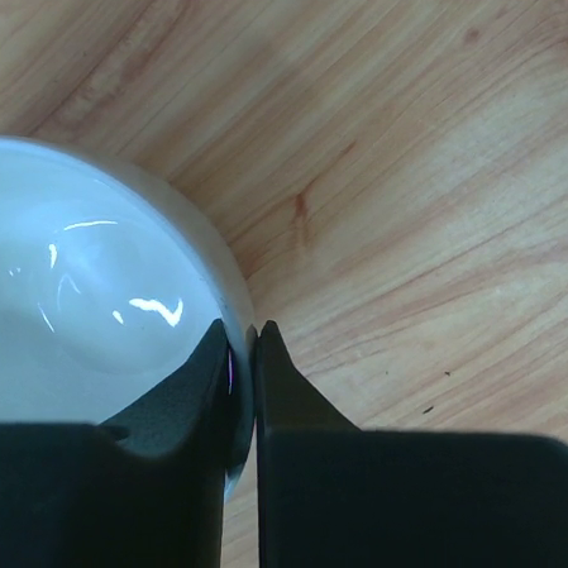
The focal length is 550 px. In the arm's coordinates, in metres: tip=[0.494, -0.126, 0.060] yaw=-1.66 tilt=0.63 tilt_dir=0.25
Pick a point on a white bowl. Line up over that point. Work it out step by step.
White bowl: at (30, 280)
Where the gripper would land: (276, 293)
Error right in the picture: about -0.075 m
Error up in the picture: about 0.006 m
Picture right, in the arm's axes = (cos(yaw), sin(yaw)) = (cos(-1.66), sin(-1.66)) = (-0.089, -0.996)
Picture up, in the arm's axes = (-sin(yaw), cos(yaw)) = (0.996, -0.089)
Move = error right * picture right + error up * picture up = -0.075 * (-0.089, -0.996) + 0.006 * (0.996, -0.089) = (0.013, 0.074) m
New position = tip + move = (0.494, -0.126) + (0.013, 0.074) = (0.507, -0.052) m
Distance to move = sqrt(0.013^2 + 0.074^2) = 0.075 m
Lined up before moving (within 0.02 m)? 0.075 >= 0.02, so no
